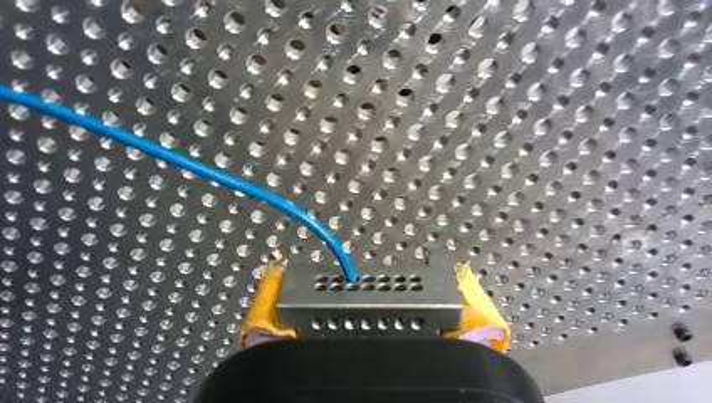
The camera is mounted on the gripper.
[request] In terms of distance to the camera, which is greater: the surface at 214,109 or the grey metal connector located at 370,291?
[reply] surface at 214,109
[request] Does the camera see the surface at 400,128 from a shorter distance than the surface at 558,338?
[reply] yes
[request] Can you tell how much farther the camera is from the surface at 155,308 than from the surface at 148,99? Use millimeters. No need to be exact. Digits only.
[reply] 88
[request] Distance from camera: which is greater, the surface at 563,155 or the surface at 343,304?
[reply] surface at 563,155
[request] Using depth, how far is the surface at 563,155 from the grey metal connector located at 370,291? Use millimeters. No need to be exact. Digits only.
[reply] 191
